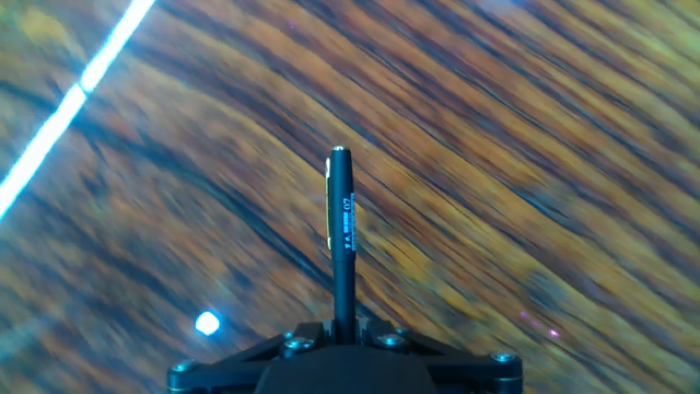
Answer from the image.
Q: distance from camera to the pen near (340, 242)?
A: 156 mm.
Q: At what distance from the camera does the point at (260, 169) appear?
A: Its depth is about 339 mm.
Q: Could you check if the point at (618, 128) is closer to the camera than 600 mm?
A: Yes.
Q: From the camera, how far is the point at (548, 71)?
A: I'd say 316 mm.
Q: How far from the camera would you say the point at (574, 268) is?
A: About 334 mm.
